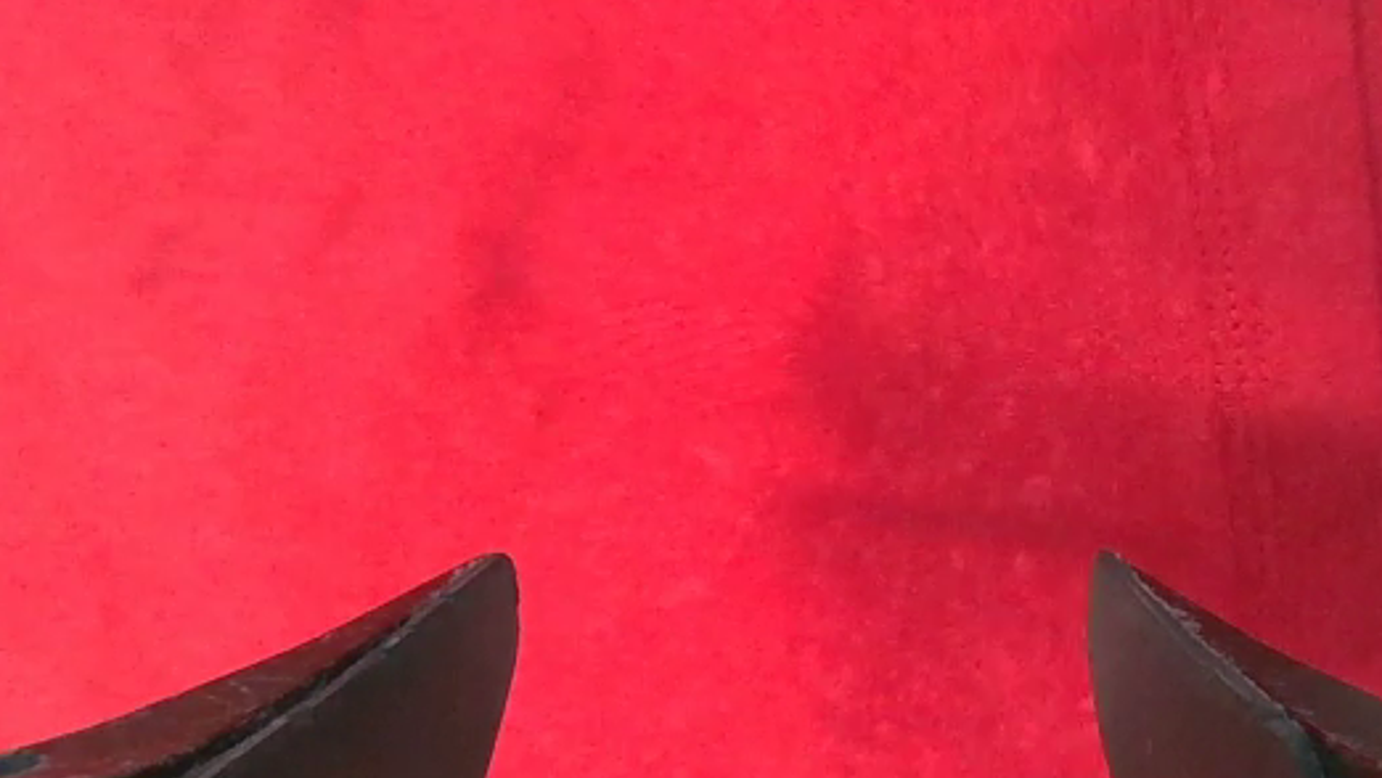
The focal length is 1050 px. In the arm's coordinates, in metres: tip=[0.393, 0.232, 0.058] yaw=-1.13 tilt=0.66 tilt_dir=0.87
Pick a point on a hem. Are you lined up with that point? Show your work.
Hem: at (1264, 300)
Spot straight below the gripper: (883, 488)
Offset right in the image ≈ 0.060 m
Offset up in the image ≈ 0.037 m
Image right, in the arm's axes = (cos(yaw), sin(yaw)) = (cos(-1.13), sin(-1.13)) = (0.427, -0.904)
Image up, in the arm's axes = (-sin(yaw), cos(yaw)) = (0.904, 0.427)
Move = offset right × image right + offset up × image up = 0.060 × (0.427, -0.904) + 0.037 × (0.904, 0.427) = (0.059, -0.038) m
Goal = tip + move = (0.393, 0.232) + (0.059, -0.038) = (0.452, 0.194) m
Distance to move = √(0.059² + (-0.038)²) = 0.070 m
Lined up (within 0.02 m)? 0.070 ≥ 0.02, so no
